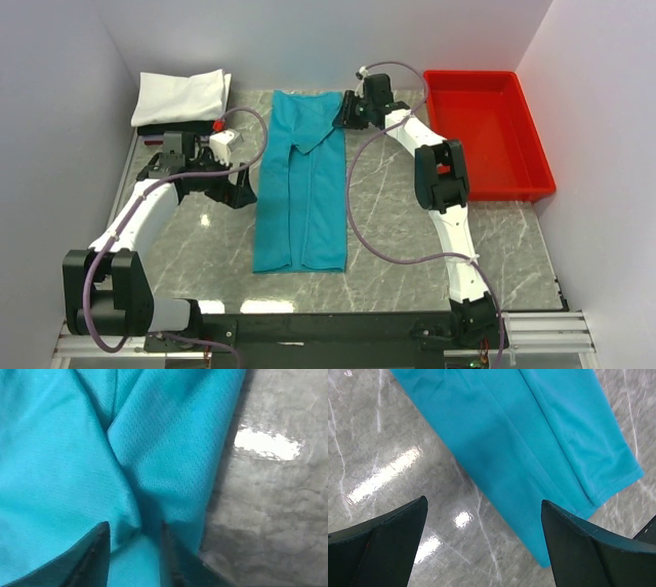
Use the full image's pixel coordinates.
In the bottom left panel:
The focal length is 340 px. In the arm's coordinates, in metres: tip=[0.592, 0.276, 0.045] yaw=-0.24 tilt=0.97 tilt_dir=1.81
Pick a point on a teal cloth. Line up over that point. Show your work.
Teal cloth: at (36, 431)
Spot straight below the gripper: (143, 528)
Error right in the image ≈ -0.074 m
Error up in the image ≈ 0.049 m
Image right, in the arm's axes = (cos(yaw), sin(yaw)) = (cos(-0.24), sin(-0.24)) = (0.971, -0.238)
Image up, in the arm's axes = (-sin(yaw), cos(yaw)) = (0.238, 0.971)
Move = error right × image right + error up × image up = -0.074 × (0.971, -0.238) + 0.049 × (0.238, 0.971) = (-0.060, 0.065) m
New position = tip + move = (0.592, 0.276) + (-0.060, 0.065) = (0.532, 0.341) m
Length of the move = √((-0.060)² + 0.065²) = 0.088 m
Lined up before the move (within 0.02 m)? 0.088 ≥ 0.02, so no
